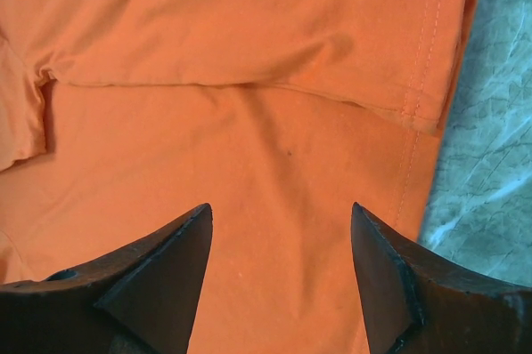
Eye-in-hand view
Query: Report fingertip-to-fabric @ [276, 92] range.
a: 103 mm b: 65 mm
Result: a
